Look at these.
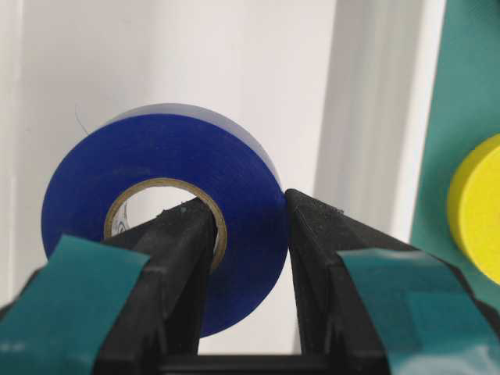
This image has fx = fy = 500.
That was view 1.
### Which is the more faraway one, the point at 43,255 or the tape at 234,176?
The point at 43,255.

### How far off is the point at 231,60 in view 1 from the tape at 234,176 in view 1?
11.8 centimeters.

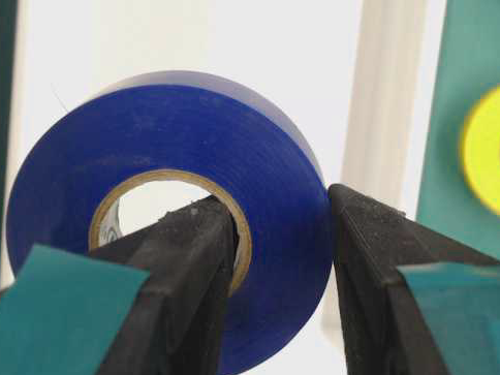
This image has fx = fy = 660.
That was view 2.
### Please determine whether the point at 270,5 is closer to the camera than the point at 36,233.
Nope.

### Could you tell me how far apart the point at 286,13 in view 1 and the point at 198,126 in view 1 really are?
12.7 centimeters.

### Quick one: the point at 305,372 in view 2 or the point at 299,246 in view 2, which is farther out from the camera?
The point at 305,372 in view 2.

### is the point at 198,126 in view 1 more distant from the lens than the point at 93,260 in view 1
Yep.

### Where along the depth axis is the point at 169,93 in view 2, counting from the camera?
13.5 centimeters.

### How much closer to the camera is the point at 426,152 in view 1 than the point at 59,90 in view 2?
13.8 centimeters.

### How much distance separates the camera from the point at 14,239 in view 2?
15.1 centimeters.

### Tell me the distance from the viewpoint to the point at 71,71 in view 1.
25.0 centimeters.

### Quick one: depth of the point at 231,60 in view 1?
24.4 centimeters.

